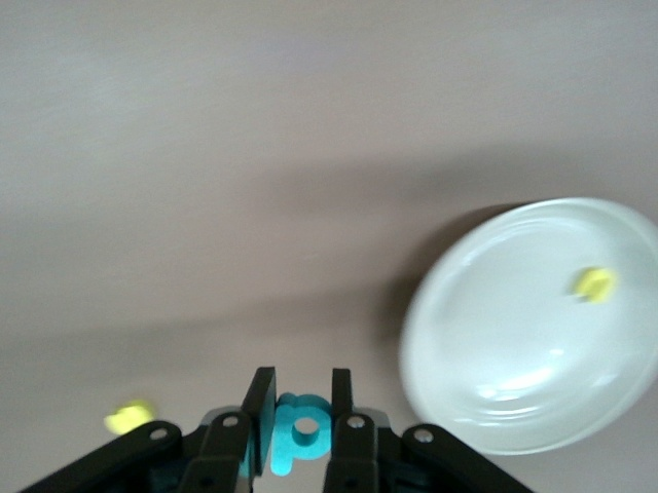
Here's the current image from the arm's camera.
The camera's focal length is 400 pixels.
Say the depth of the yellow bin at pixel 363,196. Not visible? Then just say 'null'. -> null
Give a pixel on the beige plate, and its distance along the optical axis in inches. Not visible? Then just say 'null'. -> 494,329, 11.6in
